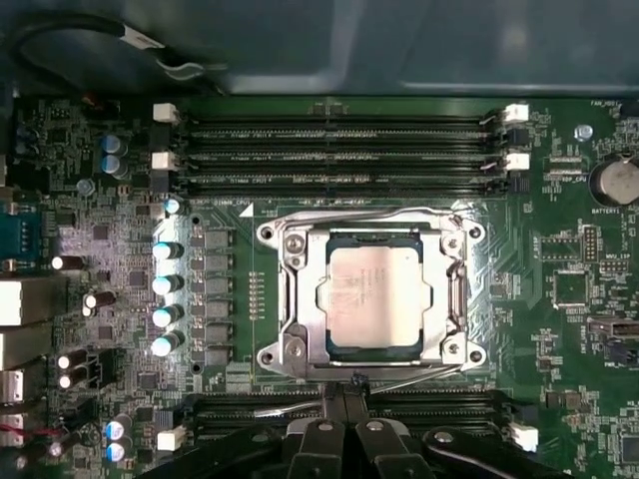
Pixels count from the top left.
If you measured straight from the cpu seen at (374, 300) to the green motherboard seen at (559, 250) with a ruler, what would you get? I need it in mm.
Estimated: 91 mm.
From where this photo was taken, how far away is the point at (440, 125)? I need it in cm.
Maybe 17.9 cm.
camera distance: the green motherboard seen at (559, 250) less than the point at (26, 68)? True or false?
False.
